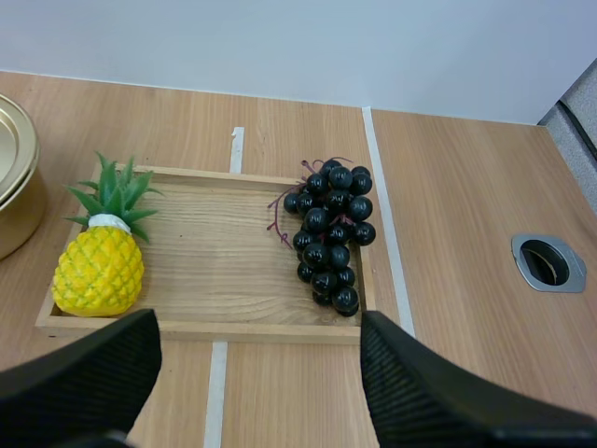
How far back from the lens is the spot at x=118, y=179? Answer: 0.293 meters
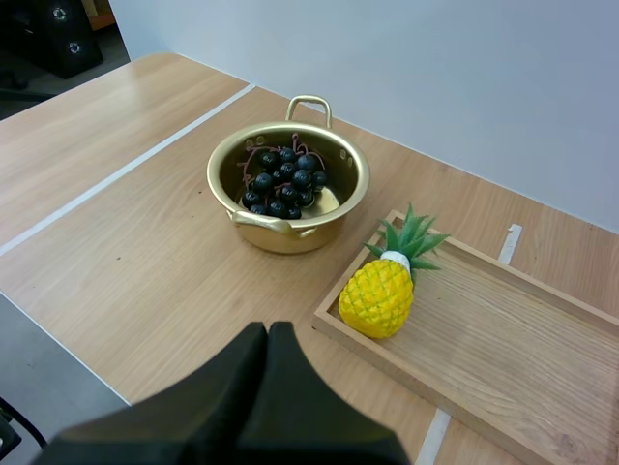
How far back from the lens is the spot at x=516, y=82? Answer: 0.402 meters
